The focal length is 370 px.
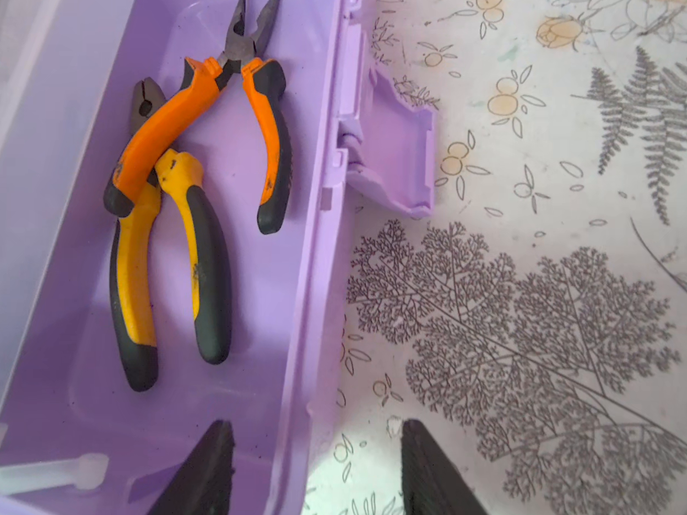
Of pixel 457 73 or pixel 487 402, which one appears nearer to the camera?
pixel 487 402

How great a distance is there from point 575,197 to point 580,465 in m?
0.095

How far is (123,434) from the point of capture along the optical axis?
167mm

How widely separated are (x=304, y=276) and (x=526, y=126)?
0.439 ft

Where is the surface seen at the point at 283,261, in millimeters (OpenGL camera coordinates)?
(-28, -1, -171)

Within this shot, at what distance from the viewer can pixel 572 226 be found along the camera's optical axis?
0.158 metres

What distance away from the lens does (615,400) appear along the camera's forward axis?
14.2 cm

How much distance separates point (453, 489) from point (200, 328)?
0.117m

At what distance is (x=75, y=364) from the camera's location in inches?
7.03

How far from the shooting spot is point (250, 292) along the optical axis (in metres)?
0.171

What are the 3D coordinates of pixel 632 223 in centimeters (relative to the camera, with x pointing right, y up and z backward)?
(11.3, 1.3, -15.4)

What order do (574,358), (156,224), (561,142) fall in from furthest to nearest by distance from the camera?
(156,224) → (561,142) → (574,358)

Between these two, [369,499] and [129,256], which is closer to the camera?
[369,499]

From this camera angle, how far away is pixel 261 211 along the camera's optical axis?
6.26 inches

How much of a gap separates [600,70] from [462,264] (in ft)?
0.345

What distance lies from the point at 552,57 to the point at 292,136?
0.129m

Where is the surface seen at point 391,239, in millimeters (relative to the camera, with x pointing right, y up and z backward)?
(22, 8, -173)

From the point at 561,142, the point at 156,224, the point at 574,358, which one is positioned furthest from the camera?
the point at 156,224

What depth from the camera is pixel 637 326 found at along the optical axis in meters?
0.146

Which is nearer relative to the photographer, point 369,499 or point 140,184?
point 369,499

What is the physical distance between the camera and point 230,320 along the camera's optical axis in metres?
0.163

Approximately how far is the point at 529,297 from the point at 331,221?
0.314 ft

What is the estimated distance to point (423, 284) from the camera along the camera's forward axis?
166 millimetres
